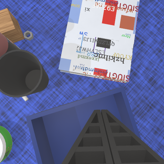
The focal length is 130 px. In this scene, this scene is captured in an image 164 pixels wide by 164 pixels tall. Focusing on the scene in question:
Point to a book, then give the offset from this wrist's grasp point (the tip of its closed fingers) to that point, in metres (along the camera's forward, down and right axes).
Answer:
(100, 39), offset (0.204, -0.128, 0.028)

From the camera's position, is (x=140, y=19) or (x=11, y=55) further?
(x=140, y=19)

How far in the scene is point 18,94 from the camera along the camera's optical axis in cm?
24.2

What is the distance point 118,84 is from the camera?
0.328 meters

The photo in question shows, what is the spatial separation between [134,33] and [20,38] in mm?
274

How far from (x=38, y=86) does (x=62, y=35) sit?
0.547ft

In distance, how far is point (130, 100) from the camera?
0.324 metres

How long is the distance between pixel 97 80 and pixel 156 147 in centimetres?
21.1

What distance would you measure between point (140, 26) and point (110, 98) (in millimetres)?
204

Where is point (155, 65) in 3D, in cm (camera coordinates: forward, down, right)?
(33.5, -4.1, 18.7)

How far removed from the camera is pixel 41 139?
269mm

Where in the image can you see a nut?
(27, 34)

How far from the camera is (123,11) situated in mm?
321

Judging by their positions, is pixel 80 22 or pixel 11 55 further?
pixel 80 22

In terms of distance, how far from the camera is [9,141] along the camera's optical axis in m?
0.294

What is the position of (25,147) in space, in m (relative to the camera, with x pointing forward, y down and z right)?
(0.309, 0.148, -0.129)

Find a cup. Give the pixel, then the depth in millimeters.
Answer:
[19, 74], 296 millimeters

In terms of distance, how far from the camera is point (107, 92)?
255mm

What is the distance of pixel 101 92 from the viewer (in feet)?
1.067

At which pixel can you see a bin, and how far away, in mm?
(71,121), 314 mm

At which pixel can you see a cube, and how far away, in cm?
(5, 25), 28.9 cm

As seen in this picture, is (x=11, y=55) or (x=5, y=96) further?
(x=5, y=96)
